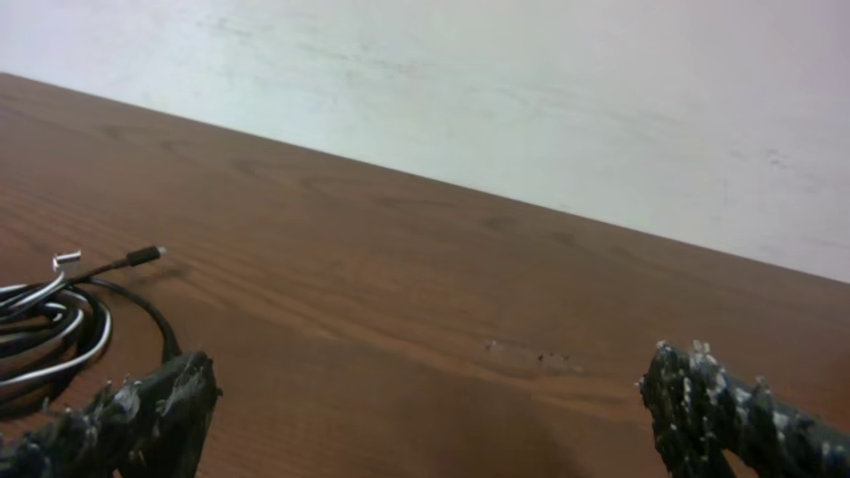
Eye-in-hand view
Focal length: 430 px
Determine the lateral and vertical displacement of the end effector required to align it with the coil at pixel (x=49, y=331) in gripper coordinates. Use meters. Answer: Left by 0.235 metres, down by 0.095 metres.
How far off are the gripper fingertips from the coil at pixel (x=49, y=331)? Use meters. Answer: About 0.293 metres.
